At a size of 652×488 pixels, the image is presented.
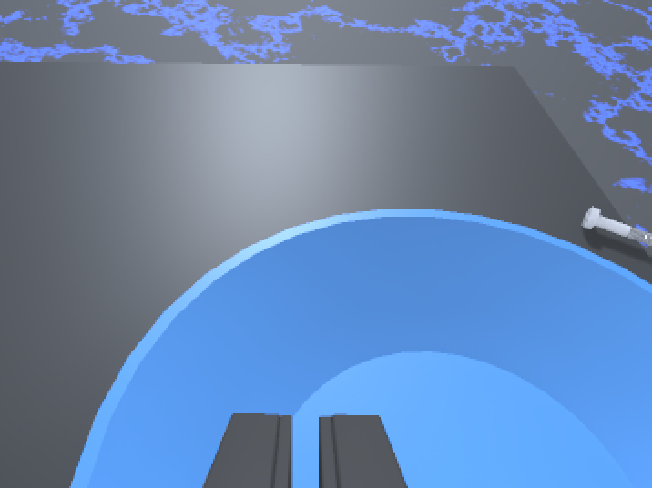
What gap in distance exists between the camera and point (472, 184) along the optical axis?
20.8cm

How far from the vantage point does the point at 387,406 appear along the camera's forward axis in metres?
0.140

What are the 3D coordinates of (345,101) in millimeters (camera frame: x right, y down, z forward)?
(8, -61, 236)

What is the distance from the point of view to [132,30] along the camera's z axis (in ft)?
0.843

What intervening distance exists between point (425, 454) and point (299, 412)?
0.031 meters

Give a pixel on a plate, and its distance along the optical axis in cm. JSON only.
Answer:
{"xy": [478, 399], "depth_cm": 14.4}

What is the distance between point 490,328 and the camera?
15.5 centimetres

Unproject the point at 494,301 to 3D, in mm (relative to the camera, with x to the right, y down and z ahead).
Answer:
(46, 16, 156)

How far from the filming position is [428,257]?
0.157 meters

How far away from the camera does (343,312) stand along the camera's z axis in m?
0.149

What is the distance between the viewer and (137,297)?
157mm

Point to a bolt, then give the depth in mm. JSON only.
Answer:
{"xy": [627, 232], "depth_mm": 193}

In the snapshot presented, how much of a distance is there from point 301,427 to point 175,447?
3.1 cm

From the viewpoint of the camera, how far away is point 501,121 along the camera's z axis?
0.783ft
